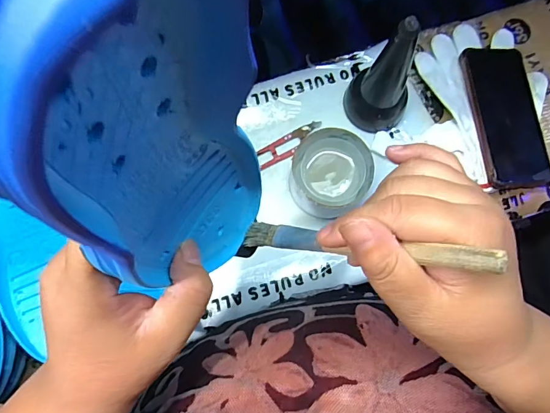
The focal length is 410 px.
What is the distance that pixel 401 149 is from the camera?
0.242 meters

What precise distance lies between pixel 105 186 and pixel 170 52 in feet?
0.137

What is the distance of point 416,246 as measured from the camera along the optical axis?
186mm

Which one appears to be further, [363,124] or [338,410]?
[363,124]

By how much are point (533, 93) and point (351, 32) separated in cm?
24.2

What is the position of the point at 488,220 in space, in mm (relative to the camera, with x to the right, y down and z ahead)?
(97, 6, 180)

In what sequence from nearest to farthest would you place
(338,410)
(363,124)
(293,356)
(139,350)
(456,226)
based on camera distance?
(456,226)
(139,350)
(338,410)
(293,356)
(363,124)

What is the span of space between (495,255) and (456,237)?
0.020m

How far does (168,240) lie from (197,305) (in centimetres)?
3.6

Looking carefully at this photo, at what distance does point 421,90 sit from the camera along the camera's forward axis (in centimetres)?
48.4

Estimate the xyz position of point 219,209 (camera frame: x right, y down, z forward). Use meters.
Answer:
(-0.032, 0.002, 0.241)

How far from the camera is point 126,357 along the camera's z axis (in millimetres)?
203

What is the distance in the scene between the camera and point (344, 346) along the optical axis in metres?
0.278

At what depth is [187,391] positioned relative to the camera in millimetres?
282

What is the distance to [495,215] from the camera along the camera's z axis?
0.601 ft

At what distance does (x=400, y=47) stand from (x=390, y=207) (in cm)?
22.3

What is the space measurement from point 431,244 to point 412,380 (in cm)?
12.3

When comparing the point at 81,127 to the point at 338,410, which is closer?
the point at 81,127

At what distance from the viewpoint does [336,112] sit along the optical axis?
0.476m

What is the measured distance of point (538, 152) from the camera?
0.452 metres

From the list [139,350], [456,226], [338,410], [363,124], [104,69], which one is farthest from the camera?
[363,124]

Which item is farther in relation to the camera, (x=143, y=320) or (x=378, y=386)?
(x=378, y=386)

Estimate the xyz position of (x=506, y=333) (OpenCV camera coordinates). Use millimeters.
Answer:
(114, 62, 193)
